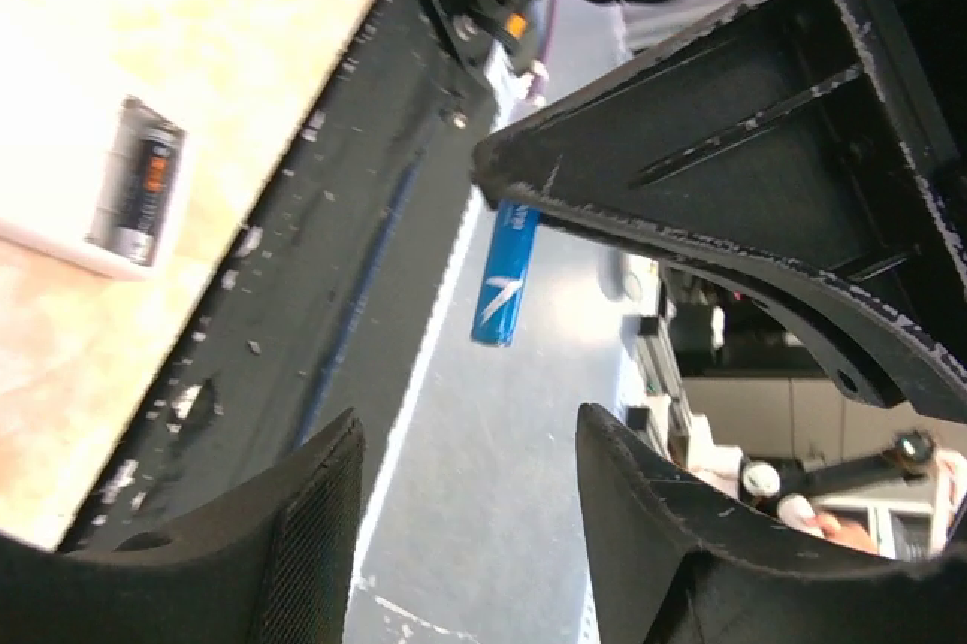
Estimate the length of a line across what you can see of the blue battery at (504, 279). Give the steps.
True size ≈ 3.3 cm
Edge pixels: (490, 345), (520, 205)
Size in the image = √((520 − 490)² + (345 − 205)²) = 143 px
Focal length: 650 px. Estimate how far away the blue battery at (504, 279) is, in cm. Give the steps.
Depth = focal length × true size ÷ size in the image = 650 × 3.3 ÷ 143 = 15.0 cm
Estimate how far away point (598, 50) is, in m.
0.646
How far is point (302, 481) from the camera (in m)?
0.098
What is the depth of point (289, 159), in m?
0.258
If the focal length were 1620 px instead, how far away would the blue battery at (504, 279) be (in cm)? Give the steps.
Depth = focal length × true size ÷ size in the image = 1620 × 3.3 ÷ 143 = 37.4 cm
